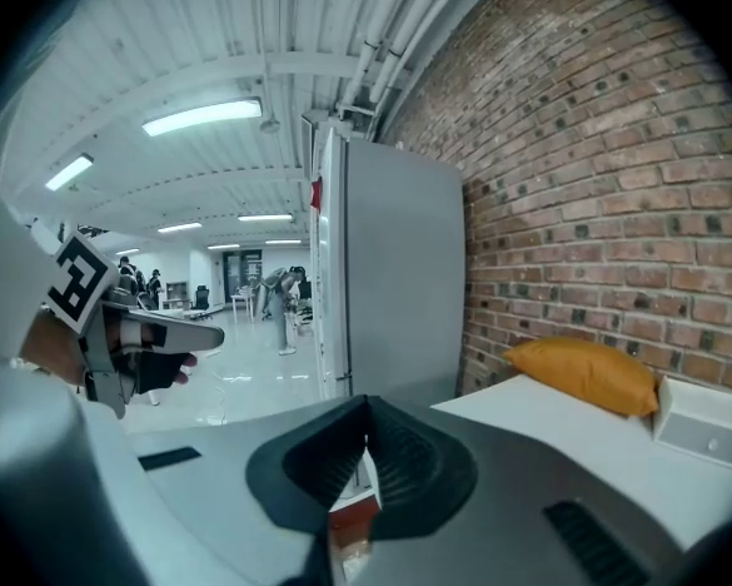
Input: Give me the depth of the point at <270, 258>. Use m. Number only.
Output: 3.817
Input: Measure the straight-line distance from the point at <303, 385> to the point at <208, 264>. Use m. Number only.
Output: 4.087
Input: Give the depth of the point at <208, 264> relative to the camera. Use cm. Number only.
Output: 378.2
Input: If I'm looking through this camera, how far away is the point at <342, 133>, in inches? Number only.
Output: 64.3
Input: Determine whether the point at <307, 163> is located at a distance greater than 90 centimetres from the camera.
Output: yes
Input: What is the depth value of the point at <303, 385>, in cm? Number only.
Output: 172.8
